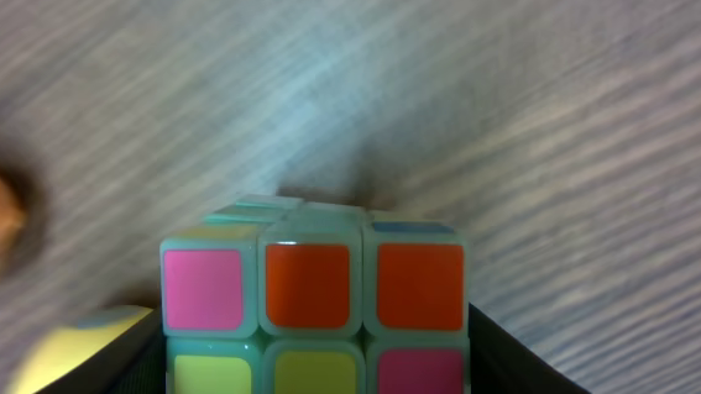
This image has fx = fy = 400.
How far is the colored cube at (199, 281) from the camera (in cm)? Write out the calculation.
Physical size ≈ 1.7 cm
Endpoints: (162, 281), (256, 281)
Size in pixels = 256 - 162 = 94 px
Depth = focal length × physical size / size in pixels = 400 × 1.7 / 94 = 7.2 cm
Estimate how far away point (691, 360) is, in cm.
14.7
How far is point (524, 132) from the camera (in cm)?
14.9
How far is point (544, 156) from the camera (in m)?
0.149
